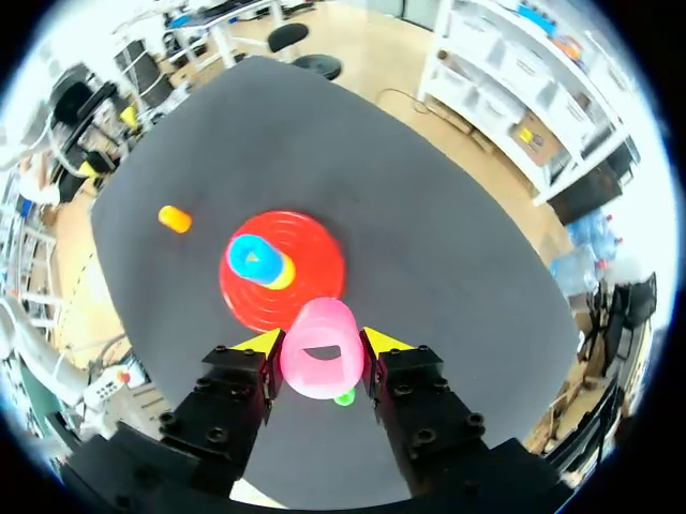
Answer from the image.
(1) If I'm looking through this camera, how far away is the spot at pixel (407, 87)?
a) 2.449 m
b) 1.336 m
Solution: b)
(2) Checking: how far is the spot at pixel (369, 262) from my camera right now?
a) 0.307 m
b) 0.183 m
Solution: a)
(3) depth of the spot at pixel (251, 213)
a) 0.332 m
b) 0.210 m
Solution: a)
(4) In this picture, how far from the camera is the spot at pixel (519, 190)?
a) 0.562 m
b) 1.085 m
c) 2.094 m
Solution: b)
